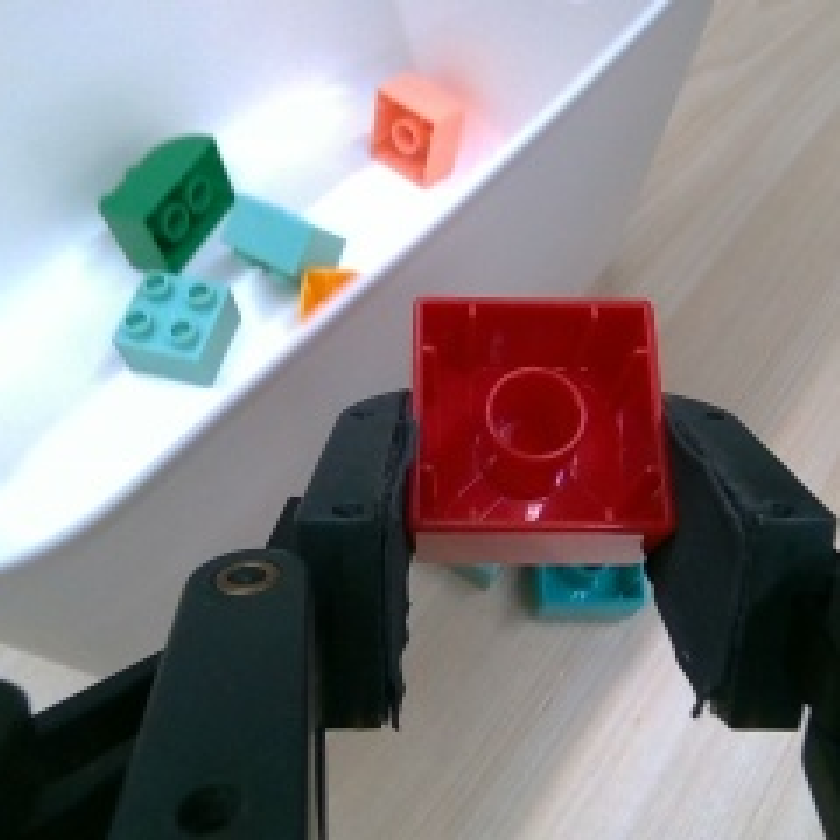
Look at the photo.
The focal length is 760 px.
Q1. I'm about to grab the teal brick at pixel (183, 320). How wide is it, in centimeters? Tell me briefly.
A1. The physical width of the teal brick at pixel (183, 320) comes out to 3cm.

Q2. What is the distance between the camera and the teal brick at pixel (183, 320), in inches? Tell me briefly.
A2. Looking through the camera, the teal brick at pixel (183, 320) is about 10in away.

